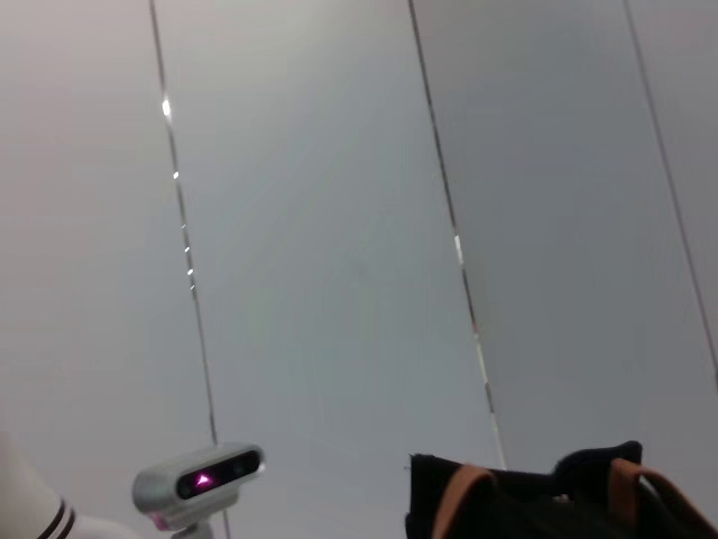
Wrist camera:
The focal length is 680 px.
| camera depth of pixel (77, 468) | 0.716 metres. |
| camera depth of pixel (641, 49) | 0.682 metres. |
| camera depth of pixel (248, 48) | 0.859 metres. |
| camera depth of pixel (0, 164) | 0.726 metres. |
